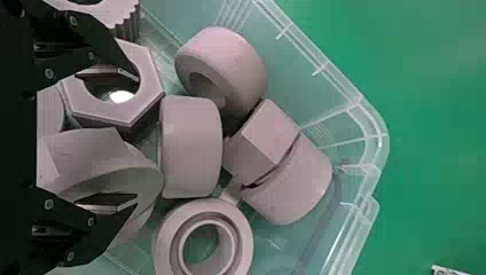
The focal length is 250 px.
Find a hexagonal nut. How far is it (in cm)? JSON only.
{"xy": [257, 148], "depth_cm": 23.8}
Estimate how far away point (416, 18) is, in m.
0.538
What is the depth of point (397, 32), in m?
0.505
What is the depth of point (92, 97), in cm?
22.5
